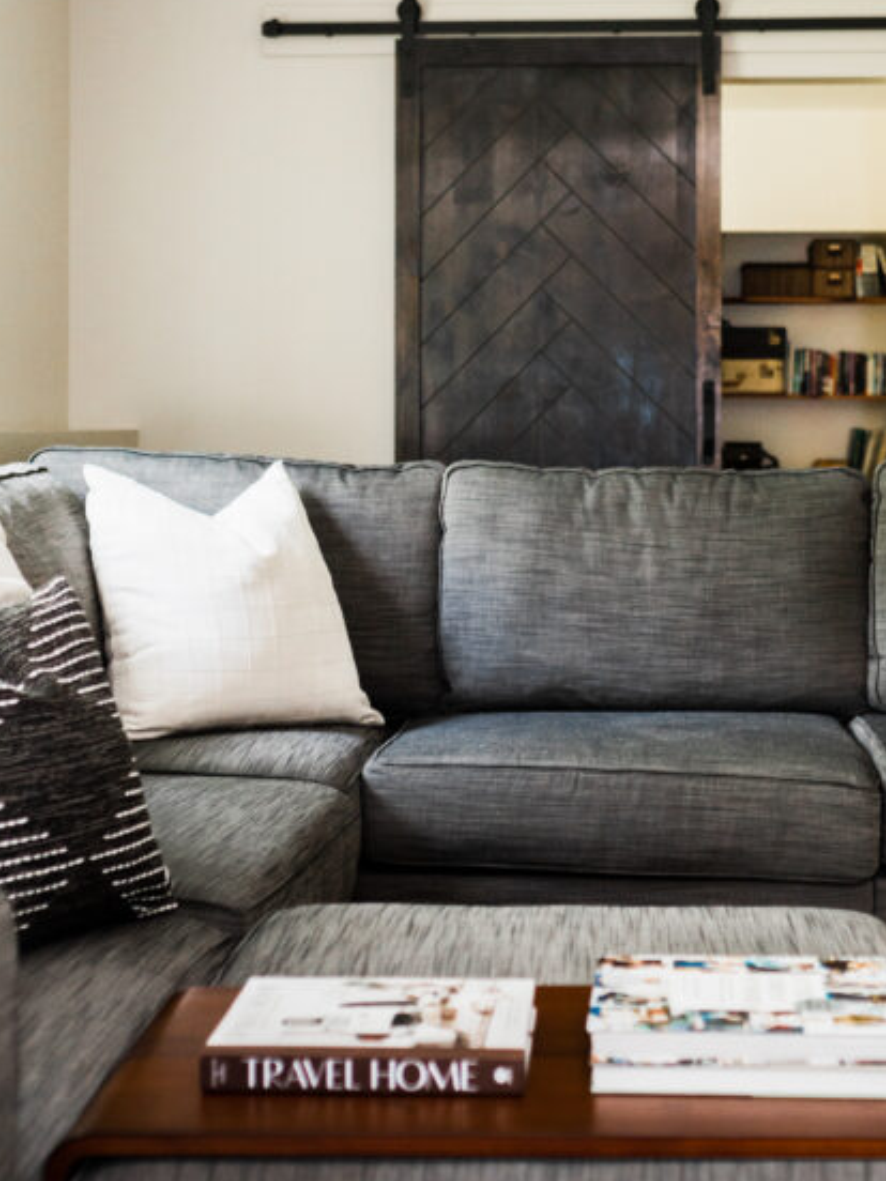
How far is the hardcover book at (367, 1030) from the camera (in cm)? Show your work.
Opposite edges: (206, 1039), (532, 1039)
Real size ≈ 26.2 cm
Size in the image = 532 - 206 = 326 px
Focal length ≈ 1620 px
Distance from the camera = focal length × real size / size in the image = 1620 × 26.2 / 326 = 130.2 cm
